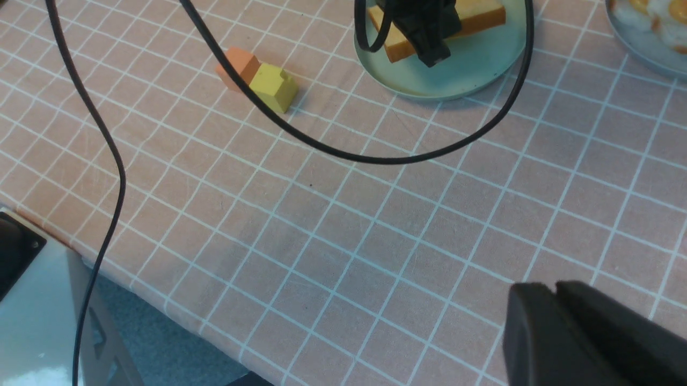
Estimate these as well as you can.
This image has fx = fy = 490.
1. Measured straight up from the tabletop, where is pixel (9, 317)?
Roughly 0.0 in.
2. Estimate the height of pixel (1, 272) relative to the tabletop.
Roughly 0.9 in.
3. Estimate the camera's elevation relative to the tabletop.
Roughly 16.9 in.
